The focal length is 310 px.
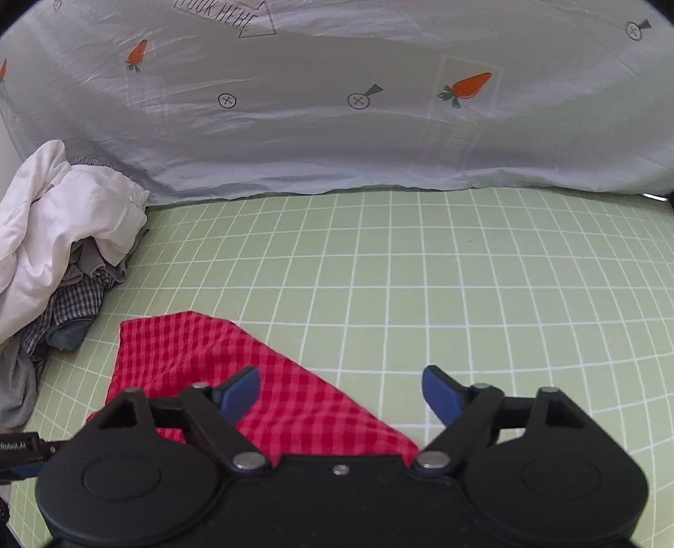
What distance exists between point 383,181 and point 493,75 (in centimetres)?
22.1

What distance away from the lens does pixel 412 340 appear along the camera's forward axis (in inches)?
11.00

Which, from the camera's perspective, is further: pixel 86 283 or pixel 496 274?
pixel 86 283

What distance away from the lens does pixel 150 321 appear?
0.32 metres

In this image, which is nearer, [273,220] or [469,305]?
[469,305]

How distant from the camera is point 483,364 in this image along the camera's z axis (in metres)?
0.25

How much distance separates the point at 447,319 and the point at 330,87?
12.46 inches

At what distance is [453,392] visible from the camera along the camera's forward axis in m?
0.10

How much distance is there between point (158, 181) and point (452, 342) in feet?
1.91

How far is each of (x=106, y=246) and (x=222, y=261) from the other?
0.19m

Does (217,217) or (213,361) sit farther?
(217,217)

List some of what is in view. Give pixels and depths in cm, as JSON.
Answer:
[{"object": "green mat", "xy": [421, 274], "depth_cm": 32.7}]

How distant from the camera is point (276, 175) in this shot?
46.6 centimetres

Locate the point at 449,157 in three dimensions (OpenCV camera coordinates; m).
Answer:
(0.150, -0.192, 0.402)

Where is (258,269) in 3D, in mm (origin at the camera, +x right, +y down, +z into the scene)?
(-104, -27, 370)

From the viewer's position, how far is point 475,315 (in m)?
0.28

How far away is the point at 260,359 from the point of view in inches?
10.53

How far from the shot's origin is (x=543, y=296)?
11.10 inches
